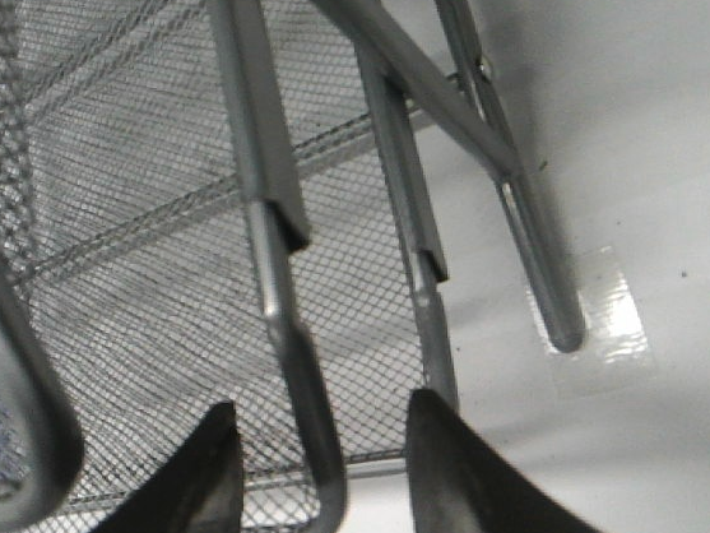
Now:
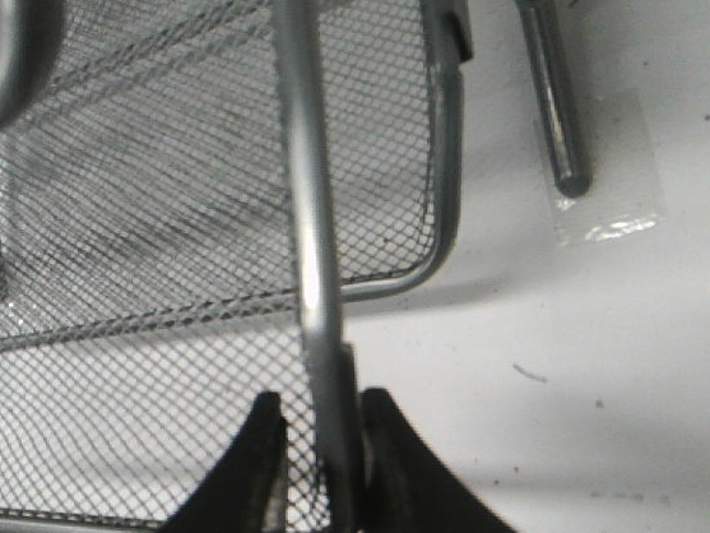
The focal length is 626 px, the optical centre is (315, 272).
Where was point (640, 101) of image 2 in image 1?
[618, 258]
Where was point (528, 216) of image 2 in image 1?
[526, 367]
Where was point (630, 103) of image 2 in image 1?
[608, 261]
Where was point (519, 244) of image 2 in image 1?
[520, 395]
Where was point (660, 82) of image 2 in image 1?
[635, 240]
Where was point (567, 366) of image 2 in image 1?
hidden
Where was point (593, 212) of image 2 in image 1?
[587, 365]
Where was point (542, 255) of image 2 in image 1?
[544, 407]
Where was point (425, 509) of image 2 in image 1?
on the gripper
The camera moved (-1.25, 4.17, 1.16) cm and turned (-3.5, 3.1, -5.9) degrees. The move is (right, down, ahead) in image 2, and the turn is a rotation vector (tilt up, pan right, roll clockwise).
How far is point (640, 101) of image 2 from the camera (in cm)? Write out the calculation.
Same point in image 1: (618, 258)
Lens distortion: small
Corrected for the turn = (618, 258) rotated by (3.5, -3.1, 5.9) degrees = (580, 249)
Shift in y = 249 − 101 = 148 px
Pixels from centre = 249 − 272 = -23 px
Depth = (focal length × move down − pixels from centre × move ahead) ÷ shift = (626 × 4.17 − (-23) × 1.16) ÷ 148 = (2610.42 − (-26.68)) ÷ 148 = 2637.1 ÷ 148 = 17.8 cm
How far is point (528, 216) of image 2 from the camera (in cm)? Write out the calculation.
Same point in image 1: (526, 367)
Lens distortion: small
Corrected for the turn = (526, 367) rotated by (3.5, -3.1, 5.9) degrees = (479, 346)
Shift in y = 346 − 216 = 130 px
Pixels from centre = 346 − 272 = 74 px
Depth = (focal length × move down − pixels from centre × move ahead) ÷ shift = (626 × 4.17 − 74 × 1.16) ÷ 130 = (2610.42 − 85.84) ÷ 130 = 2524.58 ÷ 130 = 19.4 cm
